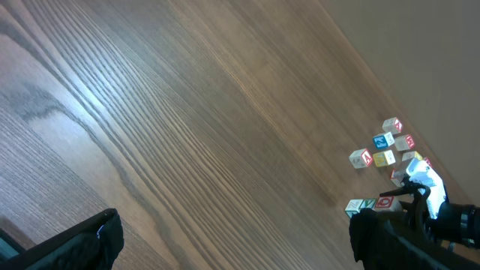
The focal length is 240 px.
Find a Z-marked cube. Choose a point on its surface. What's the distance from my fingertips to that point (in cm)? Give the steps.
Where the fingertips would meet: pixel (238, 221), depth ≈ 9.5 cm
Z-marked cube: pixel (361, 158), depth ≈ 50.2 cm
Ahead = object depth - fingertip depth = 50.2 - 9.5 = 40.7 cm
Right of the fingertips ≈ 24.9 cm
Down from the fingertips ≈ 1.4 cm
Distance = √(ahead² + right² + down²) = √(40.7² + 24.9² + 1.4²) = 47.7 cm
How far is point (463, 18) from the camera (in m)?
0.48
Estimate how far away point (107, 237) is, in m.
0.09
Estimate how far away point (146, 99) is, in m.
0.35
